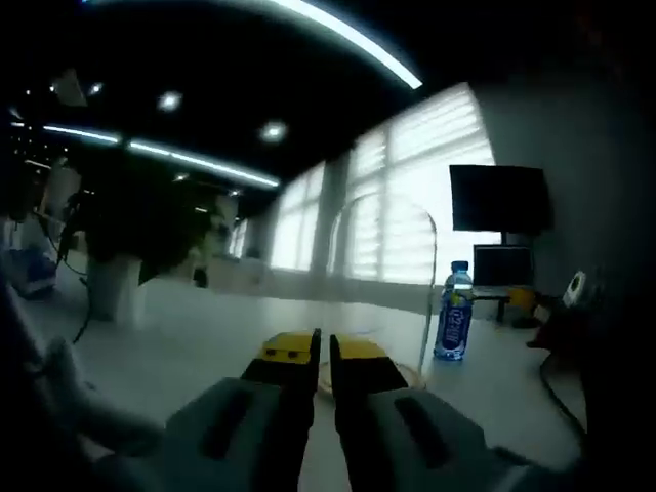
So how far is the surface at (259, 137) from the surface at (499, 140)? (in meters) Going straight from the surface at (259, 137) to the surface at (499, 140) covers 3.11m.
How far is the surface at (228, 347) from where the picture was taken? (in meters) The picture puts the surface at (228, 347) at a depth of 0.32m.
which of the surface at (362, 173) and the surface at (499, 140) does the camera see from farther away Of the surface at (362, 173) and the surface at (499, 140), the camera is farther from the surface at (362, 173).
